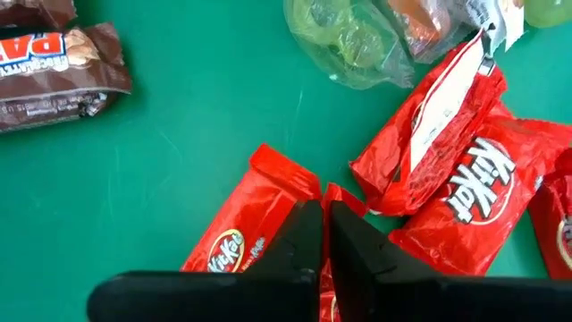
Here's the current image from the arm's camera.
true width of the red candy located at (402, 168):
3.2 centimetres
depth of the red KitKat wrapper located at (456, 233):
11.1 centimetres
